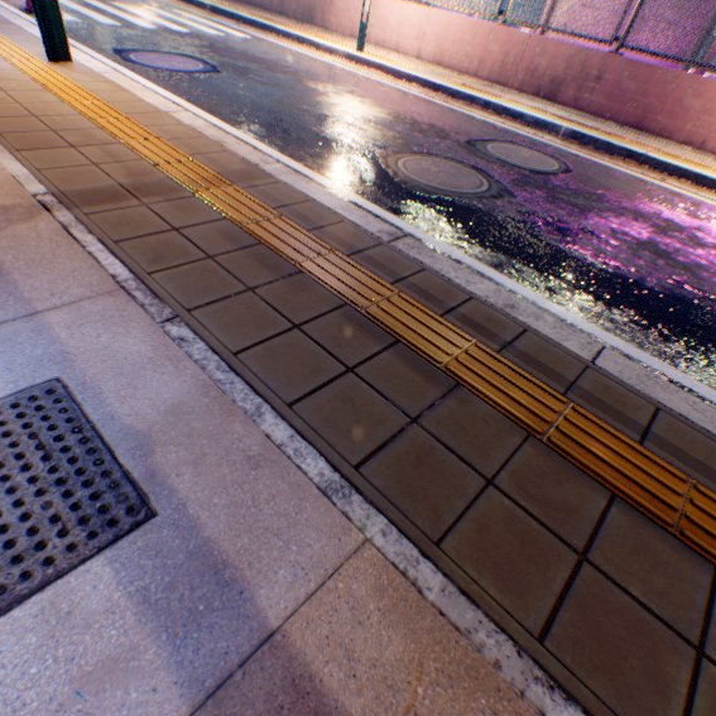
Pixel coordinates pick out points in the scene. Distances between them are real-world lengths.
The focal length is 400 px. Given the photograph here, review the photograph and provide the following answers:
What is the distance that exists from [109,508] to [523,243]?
3.59 meters

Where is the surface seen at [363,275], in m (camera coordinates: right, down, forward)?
(0.03, -0.45, 2.28)

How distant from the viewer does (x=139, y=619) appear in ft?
3.02

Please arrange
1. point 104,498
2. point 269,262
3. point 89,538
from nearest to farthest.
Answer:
point 89,538, point 104,498, point 269,262

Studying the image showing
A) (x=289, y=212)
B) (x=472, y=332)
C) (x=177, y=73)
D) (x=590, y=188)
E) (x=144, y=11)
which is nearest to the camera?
(x=472, y=332)

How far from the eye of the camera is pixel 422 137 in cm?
580

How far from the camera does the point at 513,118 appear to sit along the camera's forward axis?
7.74 metres

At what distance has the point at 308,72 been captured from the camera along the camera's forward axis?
26.2 ft

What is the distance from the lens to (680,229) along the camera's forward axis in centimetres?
475

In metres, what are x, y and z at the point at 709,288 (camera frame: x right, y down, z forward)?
(3.06, -0.59, 3.60)

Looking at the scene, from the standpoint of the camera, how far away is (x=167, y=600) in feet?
3.15

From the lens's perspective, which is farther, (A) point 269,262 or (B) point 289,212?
(B) point 289,212

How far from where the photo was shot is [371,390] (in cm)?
162

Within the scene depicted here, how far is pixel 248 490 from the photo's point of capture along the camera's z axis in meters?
1.21

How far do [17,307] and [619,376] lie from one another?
106 inches

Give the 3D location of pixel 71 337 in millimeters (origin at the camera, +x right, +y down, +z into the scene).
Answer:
(-1105, -73, 1545)

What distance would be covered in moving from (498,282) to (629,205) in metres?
3.42

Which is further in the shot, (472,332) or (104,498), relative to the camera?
(472,332)

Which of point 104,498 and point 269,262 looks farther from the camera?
point 269,262

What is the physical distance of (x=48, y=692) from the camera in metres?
0.80

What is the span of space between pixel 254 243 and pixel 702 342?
3.09 metres

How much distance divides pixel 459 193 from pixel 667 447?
3.32 m

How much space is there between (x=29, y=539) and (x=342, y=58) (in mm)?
11408
